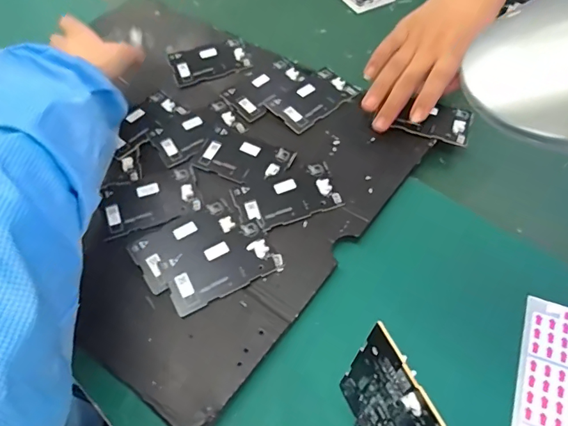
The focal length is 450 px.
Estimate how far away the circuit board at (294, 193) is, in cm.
43.8
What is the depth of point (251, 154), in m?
0.465
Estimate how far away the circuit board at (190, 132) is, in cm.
50.0
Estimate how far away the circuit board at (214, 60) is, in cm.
56.9
